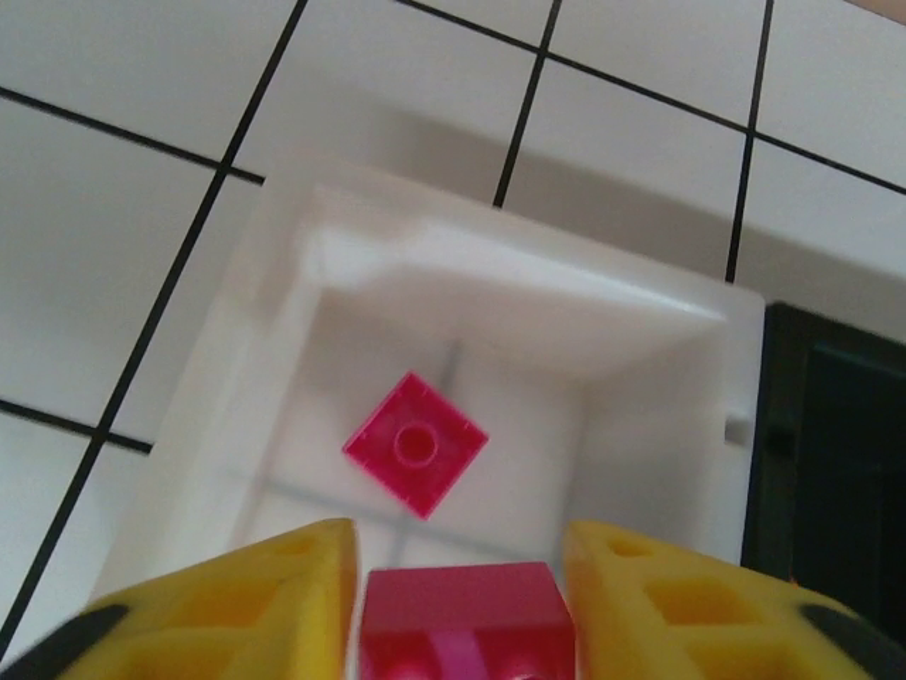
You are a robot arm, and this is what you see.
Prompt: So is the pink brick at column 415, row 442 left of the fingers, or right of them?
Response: left

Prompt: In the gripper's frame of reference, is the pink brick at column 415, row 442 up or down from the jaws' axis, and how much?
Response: 28 mm down

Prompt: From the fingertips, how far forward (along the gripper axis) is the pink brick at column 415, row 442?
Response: 67 mm

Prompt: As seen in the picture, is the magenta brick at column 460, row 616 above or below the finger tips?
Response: below

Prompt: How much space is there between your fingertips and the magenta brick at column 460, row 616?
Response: 11 mm

